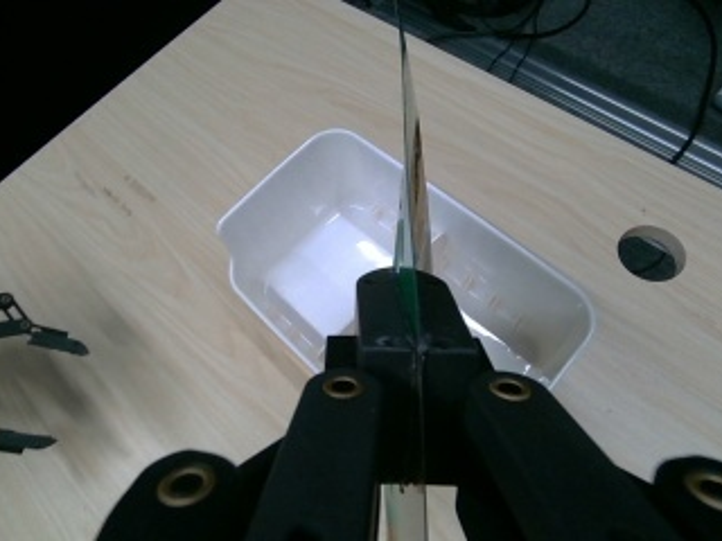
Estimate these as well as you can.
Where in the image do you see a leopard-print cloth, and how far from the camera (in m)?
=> I can't answer that: there isn't a leopard-print cloth in the photo.
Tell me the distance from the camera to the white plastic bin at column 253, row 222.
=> 0.370 metres
